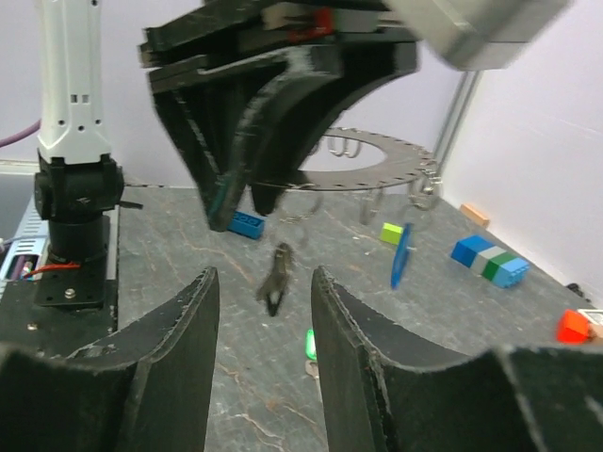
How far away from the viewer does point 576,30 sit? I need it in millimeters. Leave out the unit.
733
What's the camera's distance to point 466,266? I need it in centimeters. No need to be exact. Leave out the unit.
70
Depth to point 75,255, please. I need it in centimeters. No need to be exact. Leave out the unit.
46
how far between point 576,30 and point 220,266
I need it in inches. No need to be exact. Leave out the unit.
28
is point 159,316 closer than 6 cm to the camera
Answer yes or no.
No.
